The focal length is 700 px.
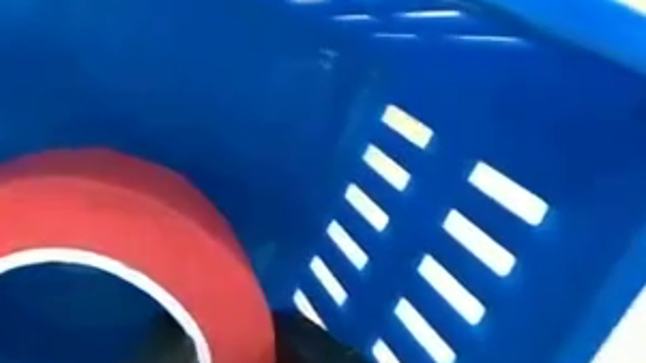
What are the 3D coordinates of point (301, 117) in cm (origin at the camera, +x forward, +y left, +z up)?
(12.6, 0.4, 1.1)

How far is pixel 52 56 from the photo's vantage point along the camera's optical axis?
0.111m

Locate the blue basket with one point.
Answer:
(505, 168)

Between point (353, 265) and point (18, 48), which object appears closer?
point (18, 48)

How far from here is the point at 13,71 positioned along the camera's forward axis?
11.0 cm

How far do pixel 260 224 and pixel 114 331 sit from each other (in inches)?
1.45

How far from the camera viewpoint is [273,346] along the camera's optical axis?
9.6 centimetres

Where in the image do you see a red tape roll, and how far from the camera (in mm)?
(67, 329), 131 mm

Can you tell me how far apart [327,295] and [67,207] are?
0.061m

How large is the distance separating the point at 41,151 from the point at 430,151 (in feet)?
0.216

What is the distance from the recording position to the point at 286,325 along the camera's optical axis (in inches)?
3.83

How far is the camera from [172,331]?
3.60 inches

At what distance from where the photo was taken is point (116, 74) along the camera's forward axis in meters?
0.115

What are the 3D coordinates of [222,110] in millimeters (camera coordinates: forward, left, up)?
(122, 18, 12)

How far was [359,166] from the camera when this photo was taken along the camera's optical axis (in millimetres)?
133

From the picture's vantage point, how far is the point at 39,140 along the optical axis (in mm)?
115

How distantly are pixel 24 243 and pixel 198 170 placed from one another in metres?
0.044

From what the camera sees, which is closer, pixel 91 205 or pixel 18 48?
pixel 91 205

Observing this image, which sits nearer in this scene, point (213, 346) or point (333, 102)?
point (213, 346)
